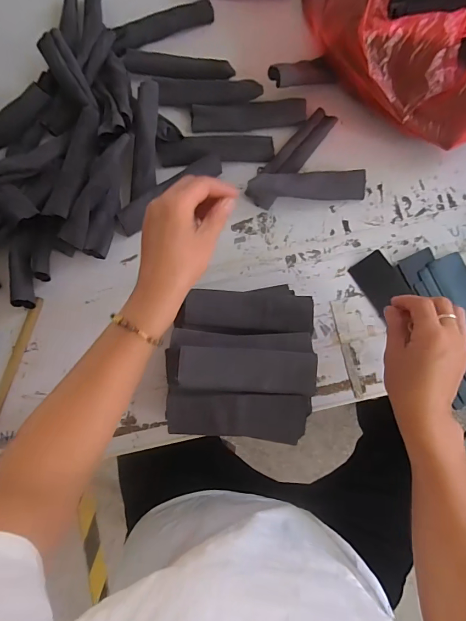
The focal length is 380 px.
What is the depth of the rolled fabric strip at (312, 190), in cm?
47.5
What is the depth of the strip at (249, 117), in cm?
49.7
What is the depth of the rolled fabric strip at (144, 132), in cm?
48.5
